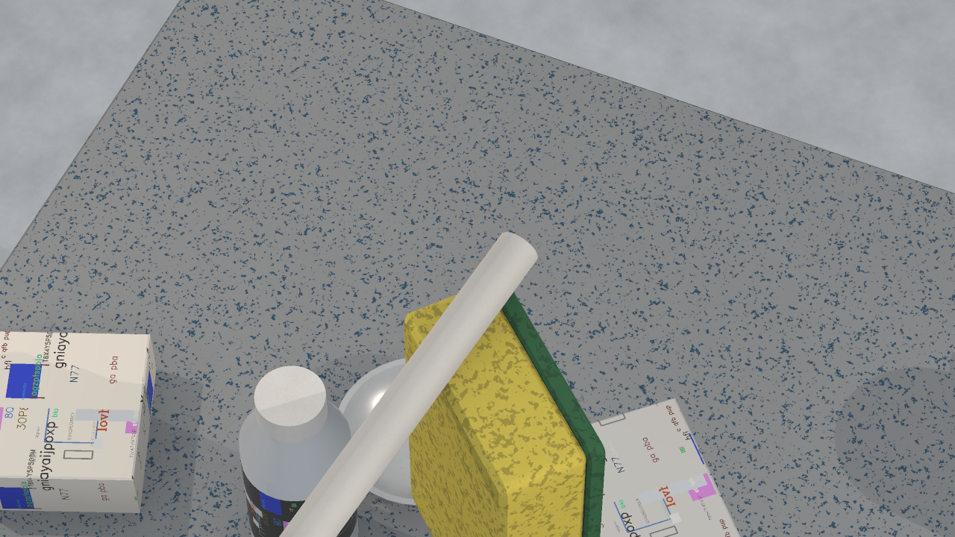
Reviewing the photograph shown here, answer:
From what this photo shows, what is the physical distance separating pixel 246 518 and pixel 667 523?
285 millimetres

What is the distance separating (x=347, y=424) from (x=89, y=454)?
12.8 centimetres

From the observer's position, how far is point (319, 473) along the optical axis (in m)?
1.191

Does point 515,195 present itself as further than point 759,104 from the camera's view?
No

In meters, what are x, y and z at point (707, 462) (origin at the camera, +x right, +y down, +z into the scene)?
(0.105, 0.089, 1.288)

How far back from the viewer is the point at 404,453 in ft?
4.225

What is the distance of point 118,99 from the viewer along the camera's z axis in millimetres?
1414

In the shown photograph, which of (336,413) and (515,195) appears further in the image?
(515,195)

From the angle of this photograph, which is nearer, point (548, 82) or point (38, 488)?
point (38, 488)

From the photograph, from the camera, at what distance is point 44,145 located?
101.74 inches

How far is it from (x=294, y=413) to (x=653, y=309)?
233 mm

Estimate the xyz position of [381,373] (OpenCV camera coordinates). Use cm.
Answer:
(-4.4, 4.8, 129.6)

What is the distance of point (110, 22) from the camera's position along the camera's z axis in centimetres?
267.0

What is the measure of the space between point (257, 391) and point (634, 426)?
18.5 cm

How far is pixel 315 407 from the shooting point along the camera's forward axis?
117.4cm

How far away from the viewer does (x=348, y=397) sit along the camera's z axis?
50.69 inches

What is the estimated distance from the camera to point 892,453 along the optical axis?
1291 millimetres
